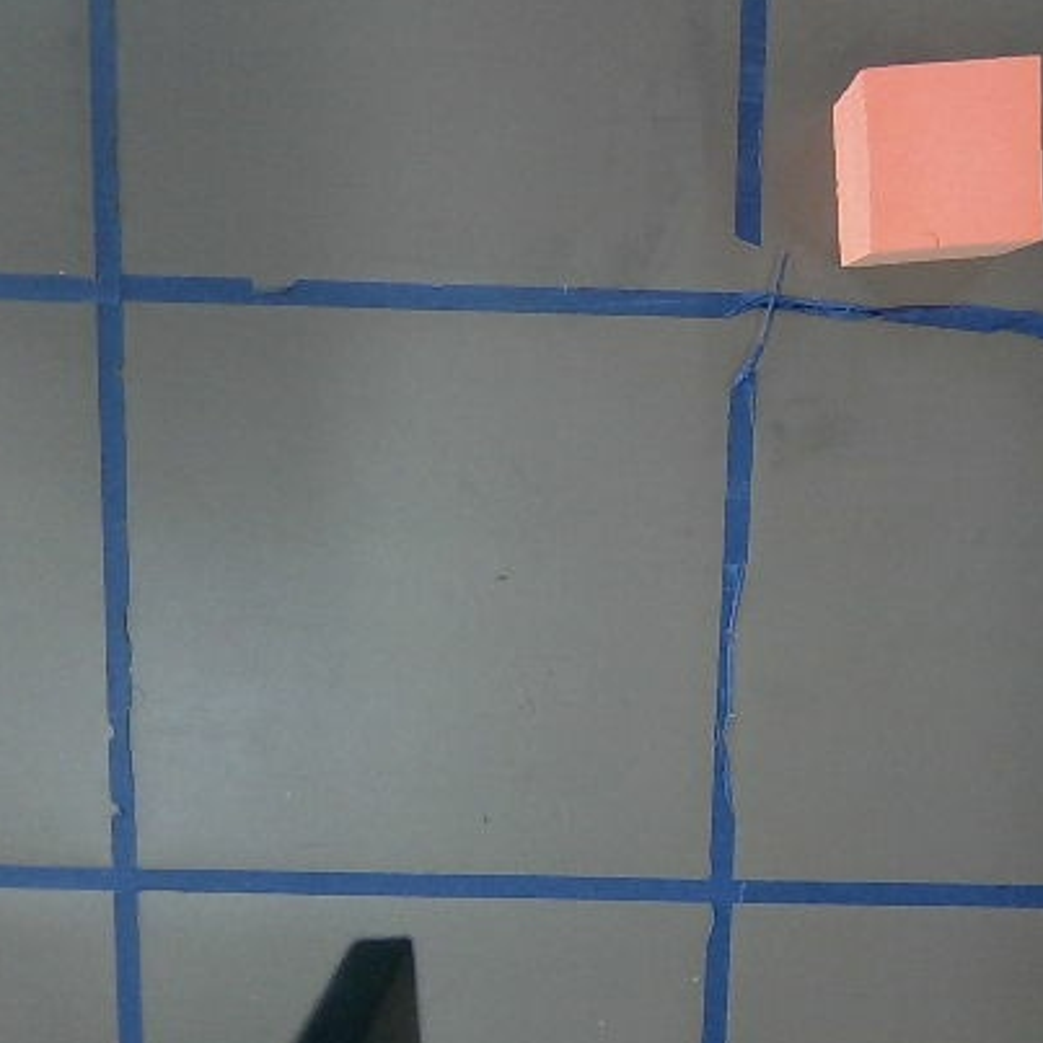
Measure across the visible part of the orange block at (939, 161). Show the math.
Real size ~ 6.3 cm
Edges: (932, 63), (947, 256)
Apparent size = sqrt((947 - 932)**2 + (256 - 63)**2) = 194 px
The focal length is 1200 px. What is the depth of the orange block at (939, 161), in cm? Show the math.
Depth = focal length * real size / apparent size = 1200 * 6.3 / 194 = 39.0 cm
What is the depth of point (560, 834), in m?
0.493
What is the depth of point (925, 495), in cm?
47.7
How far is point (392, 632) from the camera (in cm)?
48.1
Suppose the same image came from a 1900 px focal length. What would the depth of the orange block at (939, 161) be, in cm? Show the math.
Depth = focal length * real size / apparent size = 1900 * 6.3 / 194 = 61.7 cm
